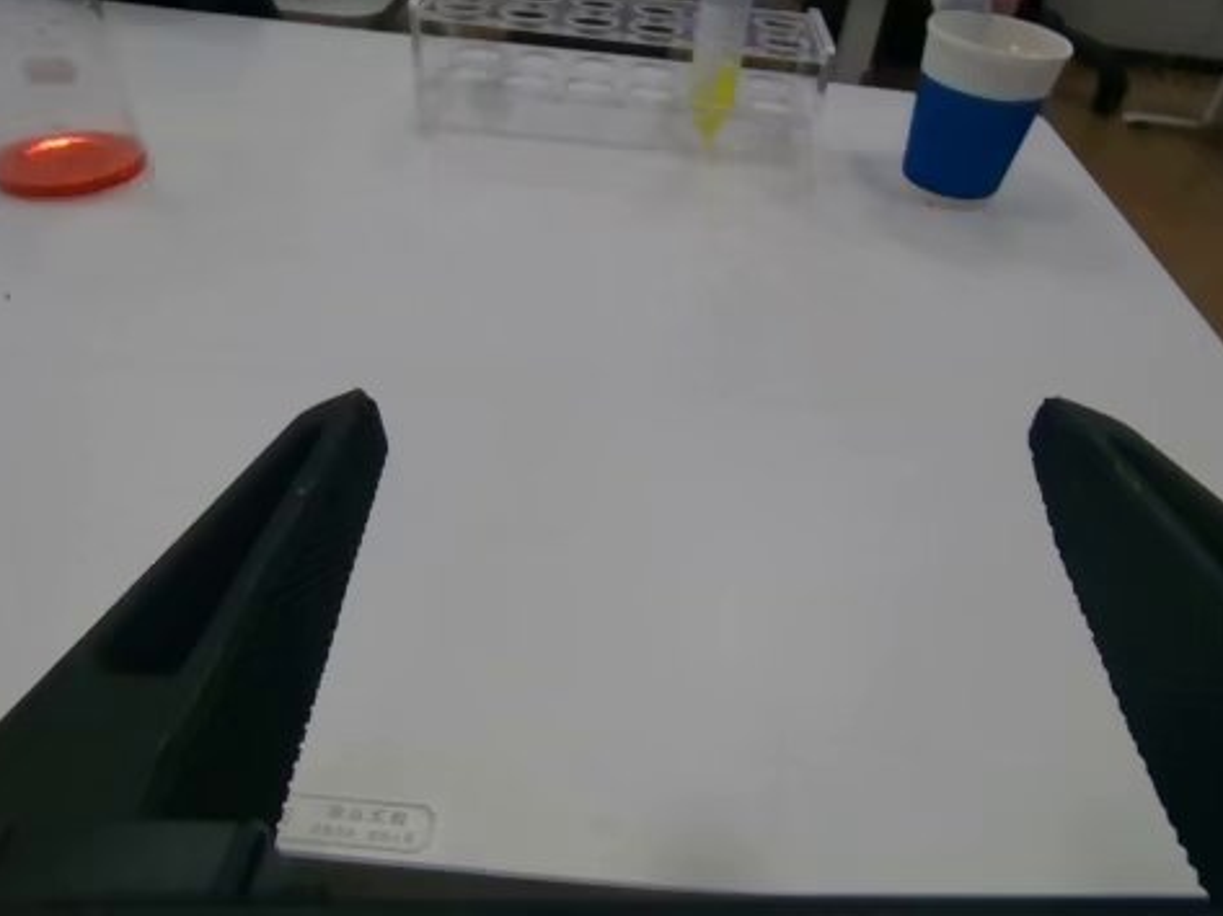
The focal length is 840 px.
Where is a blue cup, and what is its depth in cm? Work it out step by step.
Position in the image: (994, 60)
Endpoints: (918, 97), (1032, 117)
Size in the image = √((1032 − 918)² + (117 − 97)²) = 116 px
True size ≈ 6.3 cm
Distance = focal length × true size ÷ size in the image = 840 × 6.3 ÷ 116 = 45.6 cm
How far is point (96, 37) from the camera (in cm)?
39.6
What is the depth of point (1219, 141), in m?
2.659
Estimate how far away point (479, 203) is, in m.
0.451
